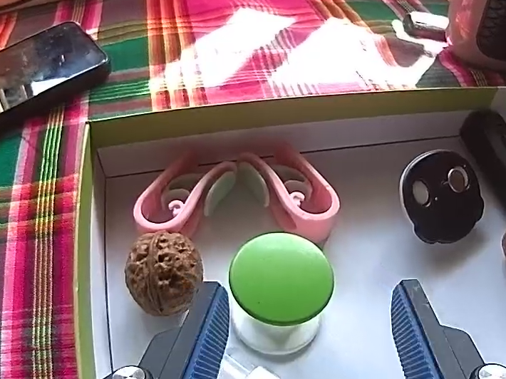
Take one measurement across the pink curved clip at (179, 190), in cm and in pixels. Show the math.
Actual size ~ 2.6 cm
Edges: (159, 174), (208, 214)
Size in the image = sqrt((208 - 159)**2 + (214 - 174)**2) = 63 px
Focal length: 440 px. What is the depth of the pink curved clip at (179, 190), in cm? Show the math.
Distance = focal length * actual size / size in the image = 440 * 2.6 / 63 = 18.2 cm
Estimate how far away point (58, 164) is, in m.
0.189
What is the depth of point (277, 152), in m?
0.192
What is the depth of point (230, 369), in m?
0.118
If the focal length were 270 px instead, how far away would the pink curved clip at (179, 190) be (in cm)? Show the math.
Distance = focal length * actual size / size in the image = 270 * 2.6 / 63 = 11.1 cm
